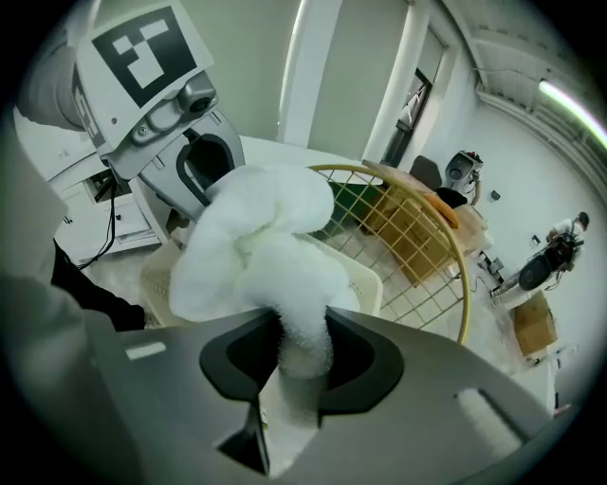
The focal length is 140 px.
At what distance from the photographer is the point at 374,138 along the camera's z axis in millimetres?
1244

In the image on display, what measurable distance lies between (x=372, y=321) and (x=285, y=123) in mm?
1177

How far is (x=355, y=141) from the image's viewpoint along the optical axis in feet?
4.244

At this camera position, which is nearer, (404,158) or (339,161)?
(339,161)

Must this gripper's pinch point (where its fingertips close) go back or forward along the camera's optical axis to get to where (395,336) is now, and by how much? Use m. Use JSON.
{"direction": "back", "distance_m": 0.051}

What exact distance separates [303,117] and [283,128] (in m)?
0.172

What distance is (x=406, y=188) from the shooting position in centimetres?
21.3

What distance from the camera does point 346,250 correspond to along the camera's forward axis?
1056 millimetres

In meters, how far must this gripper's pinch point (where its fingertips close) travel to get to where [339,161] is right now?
1.190

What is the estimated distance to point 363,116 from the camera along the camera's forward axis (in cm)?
109.8

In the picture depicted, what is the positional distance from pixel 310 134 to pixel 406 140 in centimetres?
152.7

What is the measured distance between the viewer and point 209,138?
0.358 feet

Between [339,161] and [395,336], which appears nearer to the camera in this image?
[395,336]

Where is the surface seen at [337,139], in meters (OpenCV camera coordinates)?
(0.329, -0.948, 1.221)

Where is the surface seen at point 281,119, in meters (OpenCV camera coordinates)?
(-0.170, -0.895, 0.907)

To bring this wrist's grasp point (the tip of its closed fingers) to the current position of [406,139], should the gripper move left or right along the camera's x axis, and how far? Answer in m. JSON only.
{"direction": "right", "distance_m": 1.464}

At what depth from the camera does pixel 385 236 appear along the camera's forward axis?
46.04 inches

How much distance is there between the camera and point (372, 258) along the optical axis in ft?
3.440

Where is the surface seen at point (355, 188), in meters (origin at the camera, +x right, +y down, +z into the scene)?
(0.285, -0.263, 0.740)

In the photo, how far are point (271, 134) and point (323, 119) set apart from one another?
1.557 feet

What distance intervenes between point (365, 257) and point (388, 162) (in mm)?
1679

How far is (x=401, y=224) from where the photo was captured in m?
1.001

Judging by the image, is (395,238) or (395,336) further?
(395,238)

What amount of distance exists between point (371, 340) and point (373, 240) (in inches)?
50.26

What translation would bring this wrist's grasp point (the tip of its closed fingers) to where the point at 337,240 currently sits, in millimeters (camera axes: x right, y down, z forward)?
(277, -25, 1020)

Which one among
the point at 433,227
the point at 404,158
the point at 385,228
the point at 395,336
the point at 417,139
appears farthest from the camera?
the point at 404,158

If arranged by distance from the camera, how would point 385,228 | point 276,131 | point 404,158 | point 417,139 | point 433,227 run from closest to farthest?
1. point 433,227
2. point 276,131
3. point 385,228
4. point 417,139
5. point 404,158
